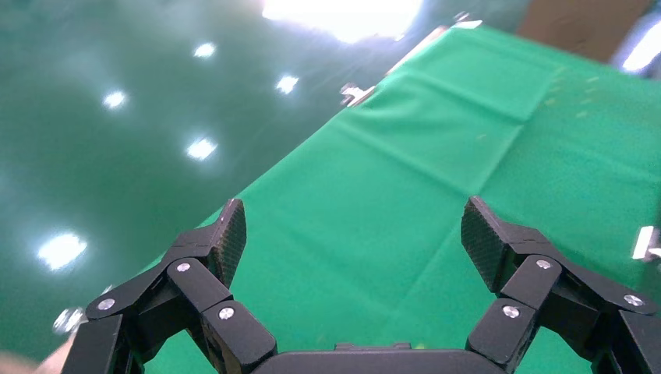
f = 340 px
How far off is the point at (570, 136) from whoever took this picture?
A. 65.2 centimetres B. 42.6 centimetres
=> A
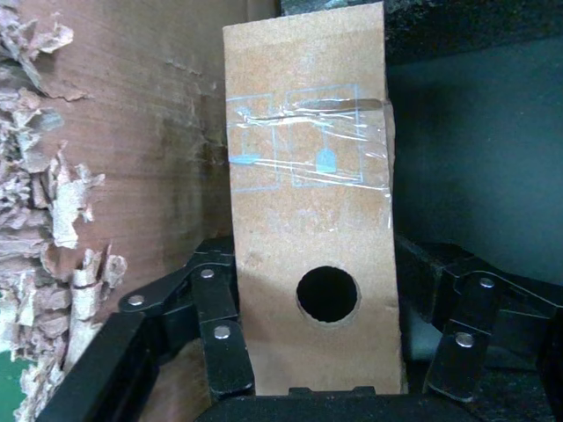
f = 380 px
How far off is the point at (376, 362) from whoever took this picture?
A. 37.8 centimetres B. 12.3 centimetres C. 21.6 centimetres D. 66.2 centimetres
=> B
